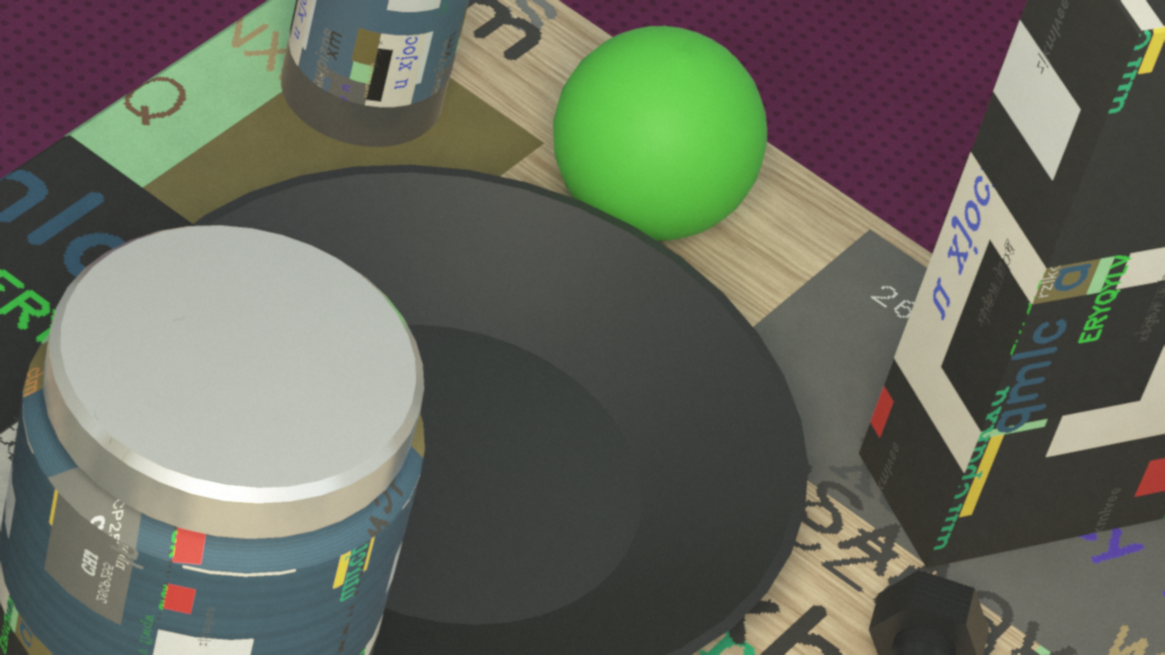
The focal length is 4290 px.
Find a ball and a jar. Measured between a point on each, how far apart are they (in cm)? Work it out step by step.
Ball: pixel (661, 131), depth ≈ 110.8 cm
Jar: pixel (211, 455), depth ≈ 85.7 cm
Offset in the image plane ≈ 12.1 cm
Depth offset = 110.8 − 85.7 = 25.1 cm
Distance = √(offset in the image plane² + depth offset²) = √(12.1² + 25.1²) = 27.9 cm
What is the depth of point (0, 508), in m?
1.04
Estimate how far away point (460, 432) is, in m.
1.08
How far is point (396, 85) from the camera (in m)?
1.14
